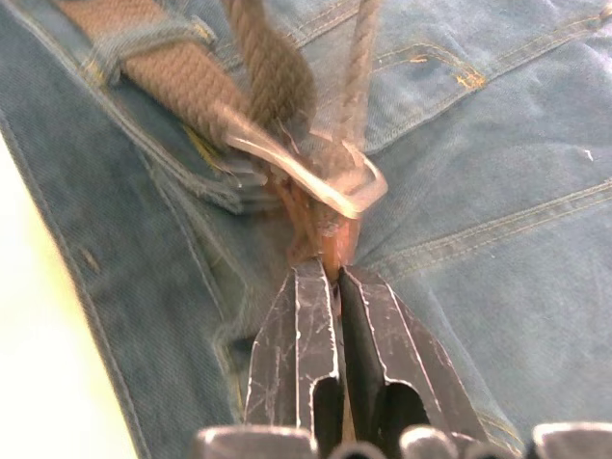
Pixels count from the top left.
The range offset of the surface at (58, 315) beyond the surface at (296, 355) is 2 inches.
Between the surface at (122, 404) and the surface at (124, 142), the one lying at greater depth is the surface at (124, 142).
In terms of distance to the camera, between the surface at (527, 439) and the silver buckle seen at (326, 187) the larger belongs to the surface at (527, 439).
